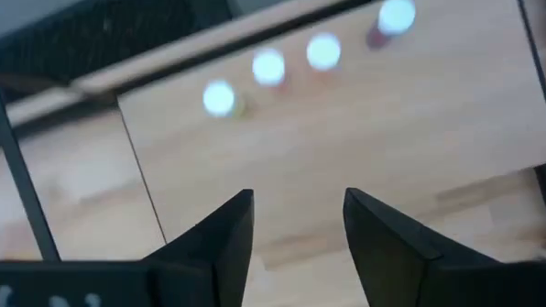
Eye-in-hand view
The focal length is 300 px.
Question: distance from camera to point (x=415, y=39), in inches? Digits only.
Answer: 11.2

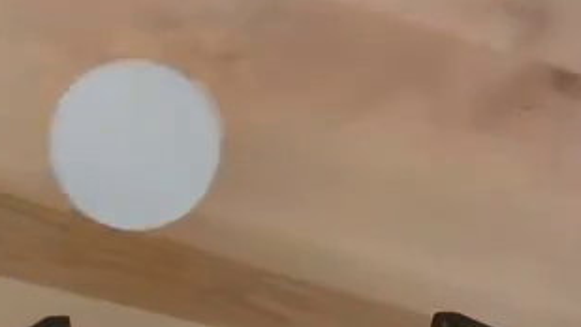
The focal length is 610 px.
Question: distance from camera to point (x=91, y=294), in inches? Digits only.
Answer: 9.1

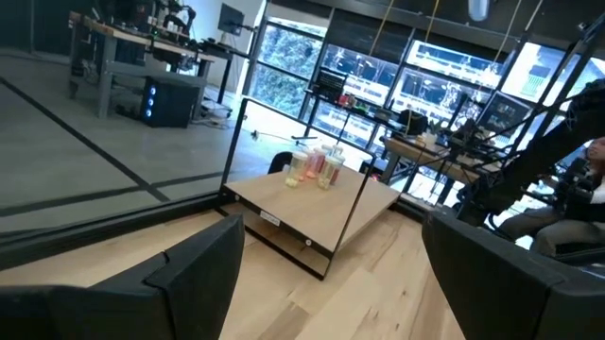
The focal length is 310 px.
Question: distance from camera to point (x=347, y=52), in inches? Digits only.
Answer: 157.5

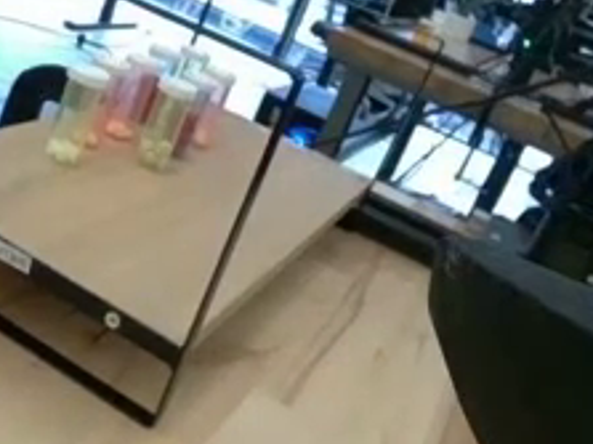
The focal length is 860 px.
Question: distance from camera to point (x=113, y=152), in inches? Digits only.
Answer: 23.0

